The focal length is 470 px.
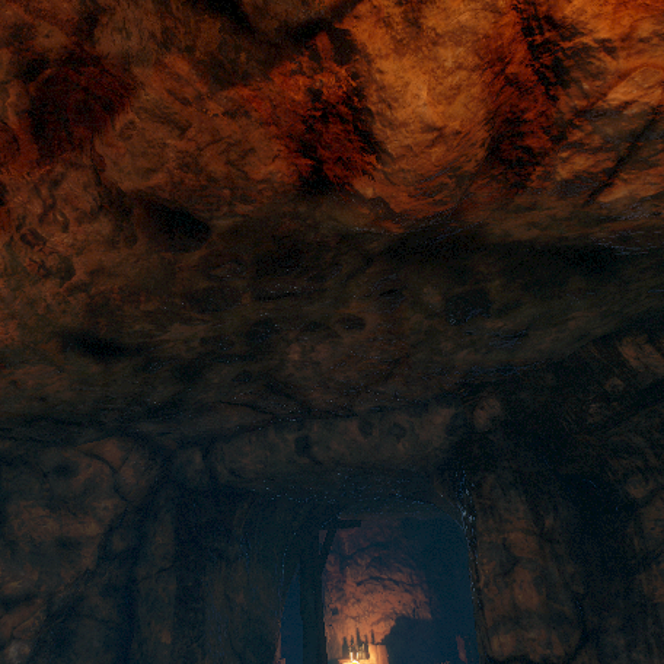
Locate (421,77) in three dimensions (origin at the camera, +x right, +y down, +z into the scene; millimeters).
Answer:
(442, -1281, 2388)

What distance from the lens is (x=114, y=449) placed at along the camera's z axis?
7.74m

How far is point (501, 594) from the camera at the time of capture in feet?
21.0

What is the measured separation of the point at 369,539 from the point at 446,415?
34.8 feet

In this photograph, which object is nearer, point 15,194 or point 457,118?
point 457,118

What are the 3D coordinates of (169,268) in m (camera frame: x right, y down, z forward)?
(-1.34, -0.52, 3.72)

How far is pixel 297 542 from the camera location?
39.2 feet

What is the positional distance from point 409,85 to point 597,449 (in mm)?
6130

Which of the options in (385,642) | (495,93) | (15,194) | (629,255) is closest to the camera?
(495,93)

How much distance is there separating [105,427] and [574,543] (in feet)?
23.0

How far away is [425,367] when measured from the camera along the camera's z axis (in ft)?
21.6

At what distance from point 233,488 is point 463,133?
8.41 meters

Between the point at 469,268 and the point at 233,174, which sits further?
the point at 469,268

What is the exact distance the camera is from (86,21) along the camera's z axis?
2198 millimetres

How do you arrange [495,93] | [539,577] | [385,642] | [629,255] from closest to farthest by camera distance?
[495,93], [629,255], [539,577], [385,642]

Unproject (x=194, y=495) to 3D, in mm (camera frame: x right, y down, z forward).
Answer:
(-2802, 3304, 9220)

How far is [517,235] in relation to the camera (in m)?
4.00

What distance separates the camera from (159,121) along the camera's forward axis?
8.14 feet

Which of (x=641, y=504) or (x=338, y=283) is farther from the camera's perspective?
(x=641, y=504)

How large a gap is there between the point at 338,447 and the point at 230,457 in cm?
212

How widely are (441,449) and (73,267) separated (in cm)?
621

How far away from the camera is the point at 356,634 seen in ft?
51.4

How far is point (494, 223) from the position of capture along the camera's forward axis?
3889mm
